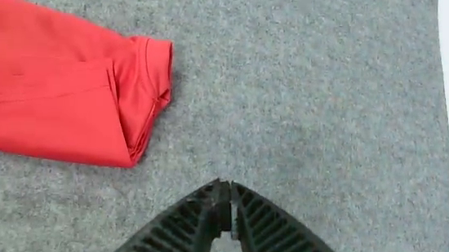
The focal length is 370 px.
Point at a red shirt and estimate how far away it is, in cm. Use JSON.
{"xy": [71, 103], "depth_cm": 30.5}
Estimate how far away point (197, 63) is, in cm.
38.2
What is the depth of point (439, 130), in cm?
52.7
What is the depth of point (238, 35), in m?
0.414
